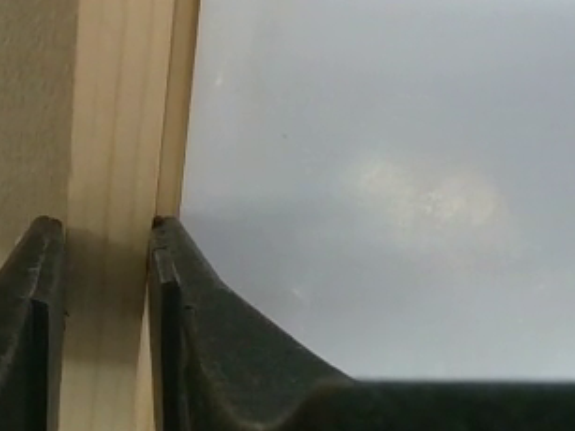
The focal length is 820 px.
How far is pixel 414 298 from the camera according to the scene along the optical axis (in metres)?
0.170

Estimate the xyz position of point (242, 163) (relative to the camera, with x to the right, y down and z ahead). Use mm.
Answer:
(-9, -10, 156)

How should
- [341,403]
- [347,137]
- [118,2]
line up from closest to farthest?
1. [341,403]
2. [118,2]
3. [347,137]

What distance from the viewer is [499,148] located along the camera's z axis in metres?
0.160

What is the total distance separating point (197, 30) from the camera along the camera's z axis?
0.146 meters

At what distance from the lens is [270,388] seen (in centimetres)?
7.7

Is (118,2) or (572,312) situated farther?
(572,312)

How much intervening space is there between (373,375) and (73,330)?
63mm

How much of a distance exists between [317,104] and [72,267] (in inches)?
2.13

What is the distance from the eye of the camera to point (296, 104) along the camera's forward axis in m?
0.153

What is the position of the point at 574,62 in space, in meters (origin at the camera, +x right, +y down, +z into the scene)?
(0.049, -0.027, 0.155)

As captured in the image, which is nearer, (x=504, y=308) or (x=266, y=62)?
(x=266, y=62)

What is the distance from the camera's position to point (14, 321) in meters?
0.091

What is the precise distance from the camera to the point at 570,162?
0.162 meters

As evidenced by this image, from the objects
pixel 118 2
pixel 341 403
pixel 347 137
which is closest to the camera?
pixel 341 403

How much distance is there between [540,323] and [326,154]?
0.180ft

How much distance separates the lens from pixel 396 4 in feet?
0.484

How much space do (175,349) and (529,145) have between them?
0.313 ft

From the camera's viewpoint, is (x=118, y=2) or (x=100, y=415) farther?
(x=100, y=415)

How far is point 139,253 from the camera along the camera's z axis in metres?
0.147

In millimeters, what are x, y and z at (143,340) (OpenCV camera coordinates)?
(-28, 24, 157)

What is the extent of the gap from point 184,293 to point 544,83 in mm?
84

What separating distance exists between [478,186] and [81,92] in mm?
76
